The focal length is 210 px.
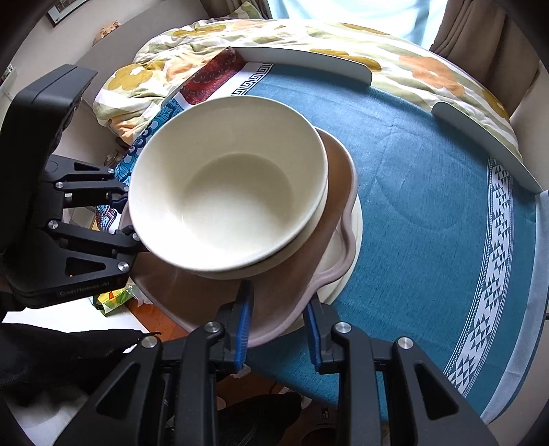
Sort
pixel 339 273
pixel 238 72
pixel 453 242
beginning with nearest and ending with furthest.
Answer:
pixel 339 273, pixel 453 242, pixel 238 72

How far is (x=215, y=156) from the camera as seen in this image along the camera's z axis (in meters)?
0.148

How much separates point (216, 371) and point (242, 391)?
90.2 centimetres

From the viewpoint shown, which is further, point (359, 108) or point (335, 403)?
point (359, 108)

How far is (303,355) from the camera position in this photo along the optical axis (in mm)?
165

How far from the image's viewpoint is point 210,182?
0.146 m

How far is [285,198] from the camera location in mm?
136

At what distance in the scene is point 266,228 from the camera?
0.432 ft

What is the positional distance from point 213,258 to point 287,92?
26.0 centimetres

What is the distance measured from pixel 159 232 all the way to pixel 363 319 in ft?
0.575

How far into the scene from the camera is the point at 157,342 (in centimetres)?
6.6

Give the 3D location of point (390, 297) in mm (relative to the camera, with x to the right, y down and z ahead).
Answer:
(107, 59, 167)

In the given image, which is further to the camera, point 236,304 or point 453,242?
point 453,242

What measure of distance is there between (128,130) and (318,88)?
75.3 cm

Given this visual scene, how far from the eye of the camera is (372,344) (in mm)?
71

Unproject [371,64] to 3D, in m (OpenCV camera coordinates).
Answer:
(0.333, -0.585, 0.495)

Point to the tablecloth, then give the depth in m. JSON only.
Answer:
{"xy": [429, 191], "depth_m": 0.188}

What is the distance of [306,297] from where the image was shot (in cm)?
9.5

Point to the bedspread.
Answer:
(394, 51)
